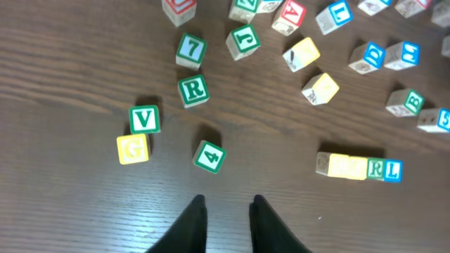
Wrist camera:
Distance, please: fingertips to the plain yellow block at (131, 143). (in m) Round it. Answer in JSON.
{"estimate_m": 0.19}
